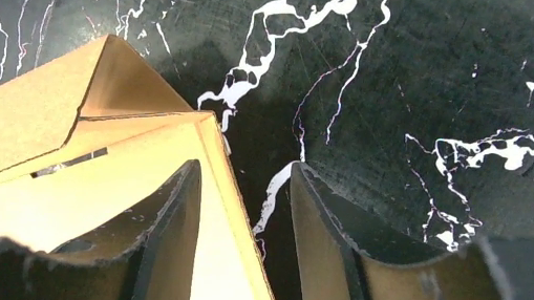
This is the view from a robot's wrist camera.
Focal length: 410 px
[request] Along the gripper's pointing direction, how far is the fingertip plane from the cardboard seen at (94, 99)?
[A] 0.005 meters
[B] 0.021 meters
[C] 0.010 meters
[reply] B
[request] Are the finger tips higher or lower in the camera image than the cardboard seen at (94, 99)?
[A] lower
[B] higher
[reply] A
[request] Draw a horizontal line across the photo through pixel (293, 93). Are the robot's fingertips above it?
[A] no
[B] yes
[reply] A
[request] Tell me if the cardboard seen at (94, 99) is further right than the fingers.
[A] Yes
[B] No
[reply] B
